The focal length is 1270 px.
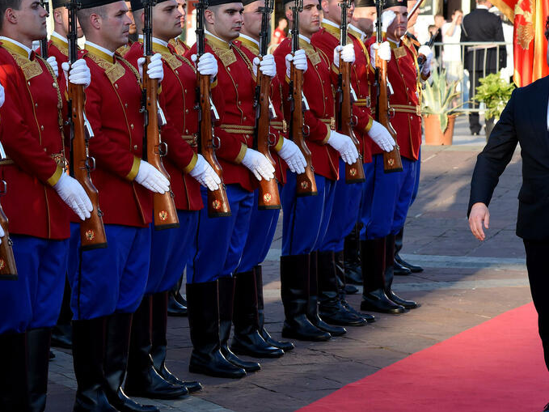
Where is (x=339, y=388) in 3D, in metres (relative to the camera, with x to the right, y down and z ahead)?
(0.29, 0.80, 5.56)

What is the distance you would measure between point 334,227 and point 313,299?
0.49 meters

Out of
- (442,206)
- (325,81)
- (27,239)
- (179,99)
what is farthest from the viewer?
(442,206)

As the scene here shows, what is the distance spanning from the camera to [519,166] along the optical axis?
12934mm

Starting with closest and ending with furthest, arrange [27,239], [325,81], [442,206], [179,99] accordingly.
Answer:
[27,239] < [179,99] < [325,81] < [442,206]

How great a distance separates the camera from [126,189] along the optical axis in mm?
5062

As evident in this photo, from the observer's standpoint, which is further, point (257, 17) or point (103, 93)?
point (257, 17)

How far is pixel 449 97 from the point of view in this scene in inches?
566

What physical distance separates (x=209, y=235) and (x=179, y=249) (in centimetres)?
29

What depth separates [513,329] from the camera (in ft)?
22.2

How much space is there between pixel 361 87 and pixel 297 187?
1067 mm

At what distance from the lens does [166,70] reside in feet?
17.7

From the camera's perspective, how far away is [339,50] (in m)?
6.87

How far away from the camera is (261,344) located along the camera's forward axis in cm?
622

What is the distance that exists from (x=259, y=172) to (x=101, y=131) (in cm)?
109

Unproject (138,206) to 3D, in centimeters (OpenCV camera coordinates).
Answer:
(-54, 0, 505)

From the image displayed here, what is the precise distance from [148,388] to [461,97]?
35.5ft

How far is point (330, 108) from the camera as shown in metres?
6.74

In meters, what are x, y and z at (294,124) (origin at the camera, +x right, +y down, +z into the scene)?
(0.10, -0.42, 6.47)

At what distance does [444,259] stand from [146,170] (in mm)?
4587

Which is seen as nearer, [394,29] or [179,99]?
[179,99]

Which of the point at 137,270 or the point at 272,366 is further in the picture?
the point at 272,366

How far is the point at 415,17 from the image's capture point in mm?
9832
